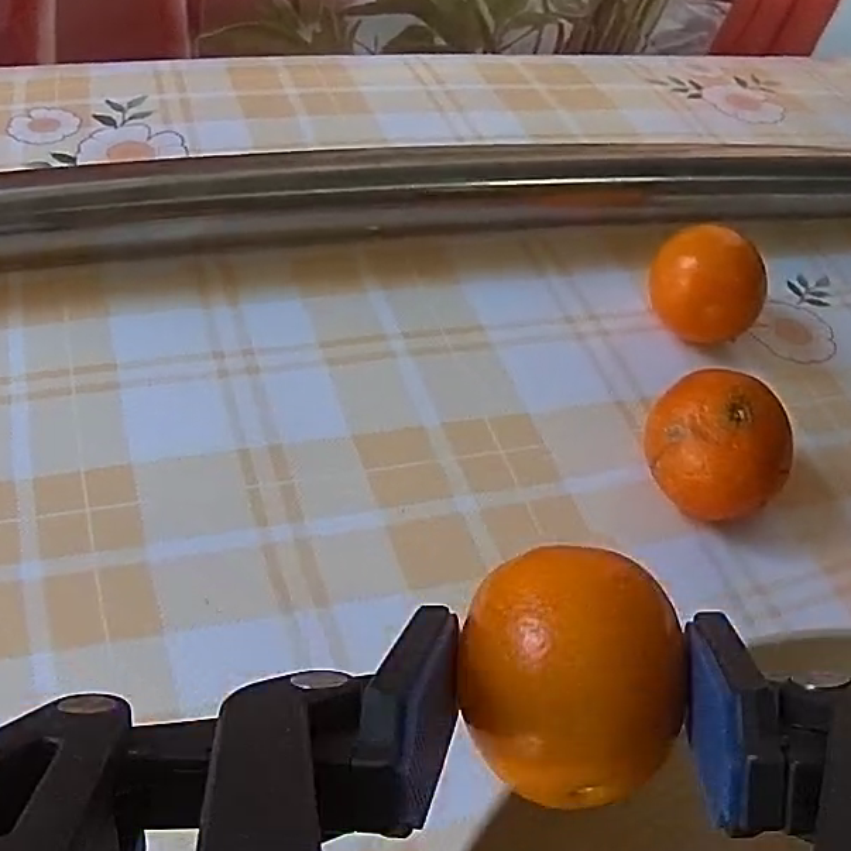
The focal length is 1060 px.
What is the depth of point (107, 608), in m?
0.21
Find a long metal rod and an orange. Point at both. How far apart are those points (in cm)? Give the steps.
Long metal rod: at (321, 208), depth ≈ 30.7 cm
Orange: at (572, 654), depth ≈ 13.1 cm
Offset across the image ≈ 11.3 cm
Depth offset = 30.7 − 13.1 = 17.6 cm
Total distance = √(offset across the image² + depth offset²) = √(11.3² + 17.6²) = 20.9 cm
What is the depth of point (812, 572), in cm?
26.8
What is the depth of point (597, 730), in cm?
13.0
